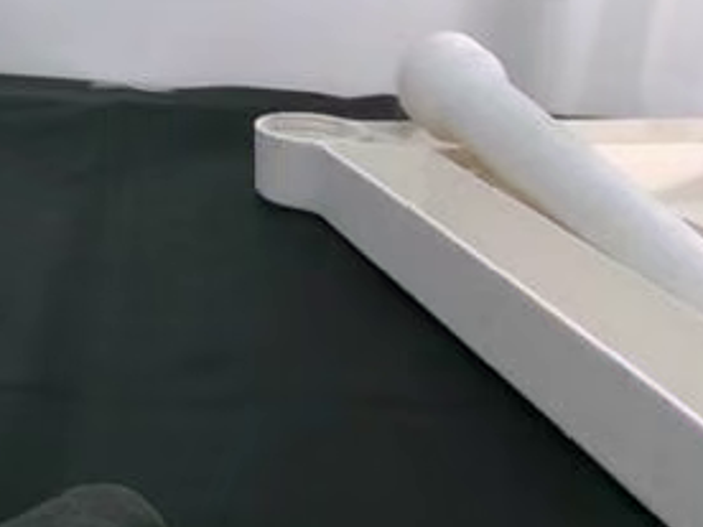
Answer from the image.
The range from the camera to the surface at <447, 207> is 0.380 metres.
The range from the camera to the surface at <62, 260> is 0.402 metres.
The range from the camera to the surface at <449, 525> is 0.258 metres.
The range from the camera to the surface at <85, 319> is 0.354 metres.
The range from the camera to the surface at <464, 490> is 0.272 metres.
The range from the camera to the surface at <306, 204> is 0.425 metres.
